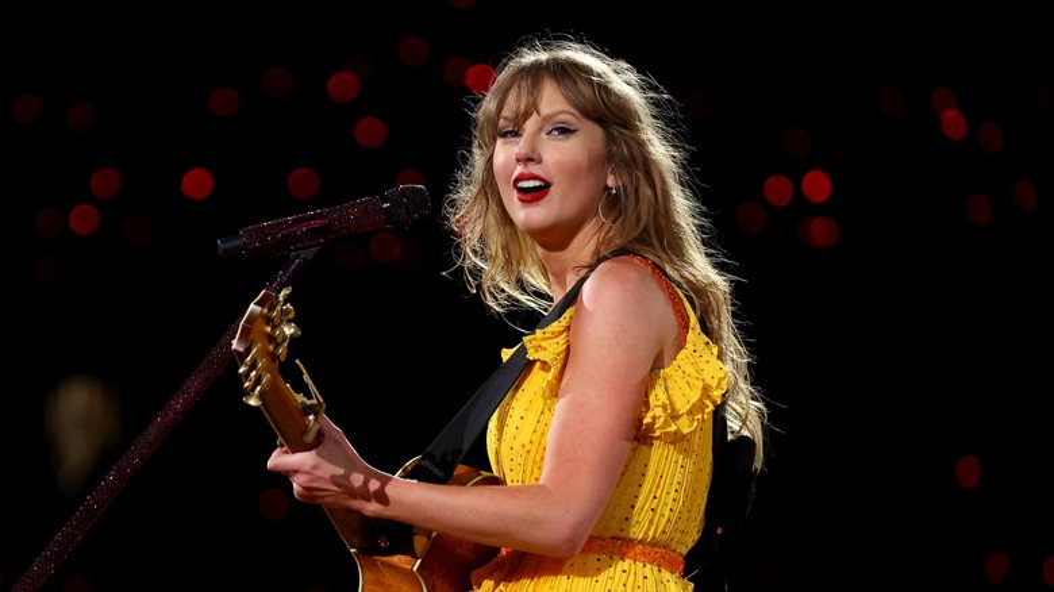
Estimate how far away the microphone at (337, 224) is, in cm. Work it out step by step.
Edge pixels: (219, 255), (429, 200)
Physical size across the line of sight ≈ 26.3 cm
Apparent size = √((429 − 219)² + (255 − 200)²) = 217 px
Focal length ≈ 9110 px
Distance = focal length × physical size ÷ apparent size = 9110 × 26.3 ÷ 217 = 1104.1 cm
